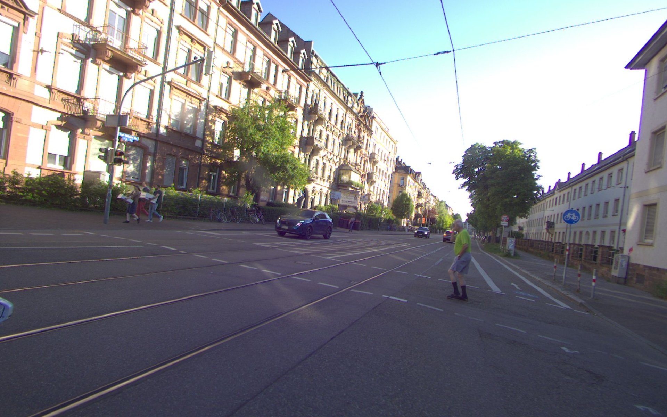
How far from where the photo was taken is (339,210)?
44.0 m

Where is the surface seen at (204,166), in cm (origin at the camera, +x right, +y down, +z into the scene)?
(-1000, -377, 2621)

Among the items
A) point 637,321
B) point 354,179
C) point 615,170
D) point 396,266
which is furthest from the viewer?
point 354,179

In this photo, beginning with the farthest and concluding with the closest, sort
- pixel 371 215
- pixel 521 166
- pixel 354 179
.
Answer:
pixel 371 215, pixel 354 179, pixel 521 166

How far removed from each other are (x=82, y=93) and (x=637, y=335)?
23.9 m

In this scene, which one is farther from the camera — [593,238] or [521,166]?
[593,238]

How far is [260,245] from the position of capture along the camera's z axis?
14.0 m

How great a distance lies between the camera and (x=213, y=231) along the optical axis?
17.6 meters

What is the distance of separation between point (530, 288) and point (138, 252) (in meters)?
12.9

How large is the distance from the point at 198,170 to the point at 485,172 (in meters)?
32.8

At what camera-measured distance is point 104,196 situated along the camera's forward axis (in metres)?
15.9

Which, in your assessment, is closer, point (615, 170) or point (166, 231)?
point (166, 231)

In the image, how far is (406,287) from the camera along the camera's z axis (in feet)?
28.2

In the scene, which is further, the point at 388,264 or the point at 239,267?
the point at 388,264

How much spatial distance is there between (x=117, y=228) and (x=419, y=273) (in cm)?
1194

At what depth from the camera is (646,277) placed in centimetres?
1363

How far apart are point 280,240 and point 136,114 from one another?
39.4ft

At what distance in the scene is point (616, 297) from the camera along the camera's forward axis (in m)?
12.0

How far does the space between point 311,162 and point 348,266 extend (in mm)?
32139

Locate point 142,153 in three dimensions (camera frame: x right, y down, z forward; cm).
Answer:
(-1209, -386, 2153)

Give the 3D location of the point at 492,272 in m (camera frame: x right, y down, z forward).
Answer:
(7.15, 2.42, 15.59)

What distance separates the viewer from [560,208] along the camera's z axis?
2215 inches

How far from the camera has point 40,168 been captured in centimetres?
1653
